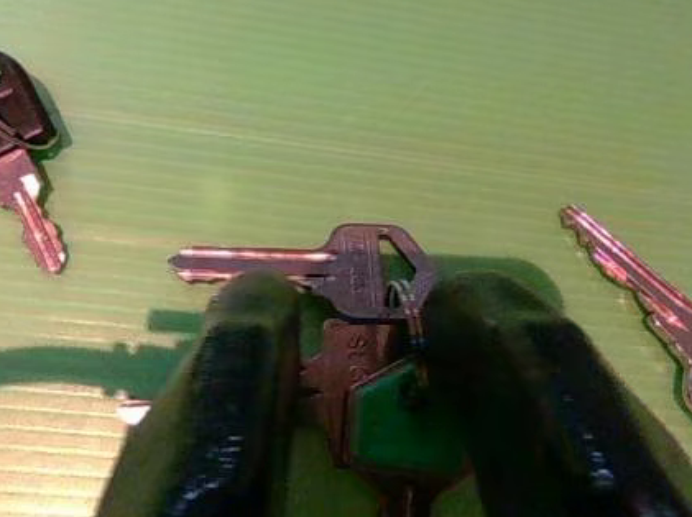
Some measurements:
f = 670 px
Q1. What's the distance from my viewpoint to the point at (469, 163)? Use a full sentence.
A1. In this image, the depth of the point at (469, 163) is roughly 13.1 centimetres.

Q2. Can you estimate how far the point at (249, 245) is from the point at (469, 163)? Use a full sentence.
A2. The Euclidean distance from the point at (469, 163) to the point at (249, 245) measures 4.7 centimetres.

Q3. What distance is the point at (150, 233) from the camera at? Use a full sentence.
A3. The camera sees the point at (150, 233) at a depth of 11.4 centimetres.

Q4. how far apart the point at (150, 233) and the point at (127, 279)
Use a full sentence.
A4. The point at (150, 233) and the point at (127, 279) sit about 0.9 centimetres from each other.

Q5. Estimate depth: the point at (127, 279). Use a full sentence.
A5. The estimated depth of the point at (127, 279) from the camera is 11.1 centimetres.

